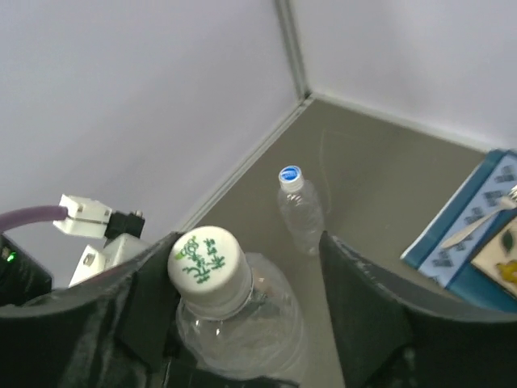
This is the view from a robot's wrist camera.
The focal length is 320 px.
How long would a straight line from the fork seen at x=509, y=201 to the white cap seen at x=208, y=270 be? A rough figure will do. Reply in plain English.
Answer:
Around 24 inches.
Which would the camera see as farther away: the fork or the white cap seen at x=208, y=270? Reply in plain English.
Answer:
That's the fork.
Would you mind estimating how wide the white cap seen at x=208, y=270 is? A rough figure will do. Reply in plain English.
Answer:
Probably around 1 inch.
